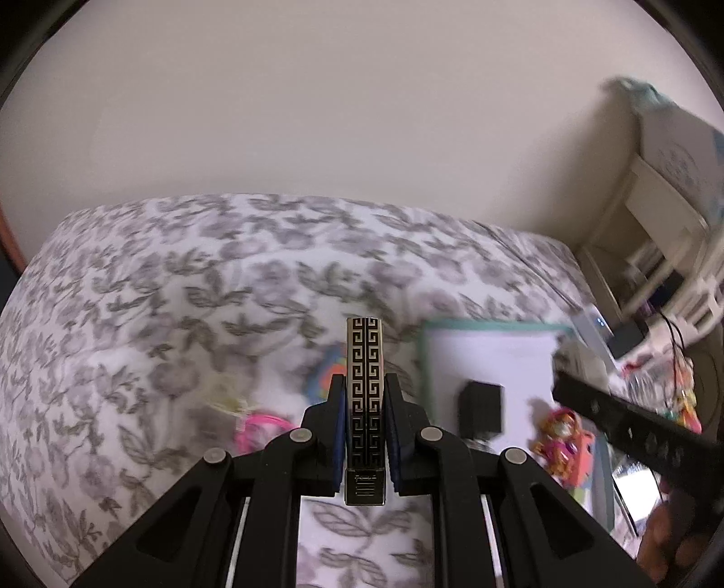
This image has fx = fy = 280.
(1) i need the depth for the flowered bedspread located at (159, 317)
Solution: 27.8 cm.
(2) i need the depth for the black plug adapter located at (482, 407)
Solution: 22.8 cm.
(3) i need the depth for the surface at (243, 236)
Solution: 37.2 cm.
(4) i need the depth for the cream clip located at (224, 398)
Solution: 23.8 cm.
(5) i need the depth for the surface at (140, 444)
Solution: 19.0 cm.
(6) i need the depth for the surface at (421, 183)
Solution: 43.5 cm.
